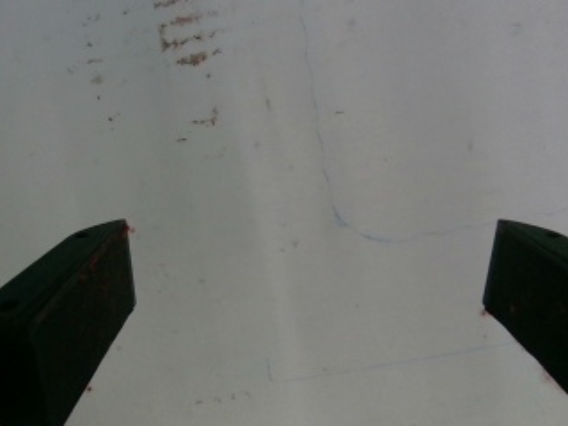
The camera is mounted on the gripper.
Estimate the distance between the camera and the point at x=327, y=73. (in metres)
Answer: 0.232 m
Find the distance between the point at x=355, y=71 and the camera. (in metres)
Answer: 0.232 m
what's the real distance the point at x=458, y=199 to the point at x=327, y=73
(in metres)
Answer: 0.111 m
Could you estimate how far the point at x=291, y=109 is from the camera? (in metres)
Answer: 0.235 m
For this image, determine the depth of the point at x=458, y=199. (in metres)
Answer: 0.238 m
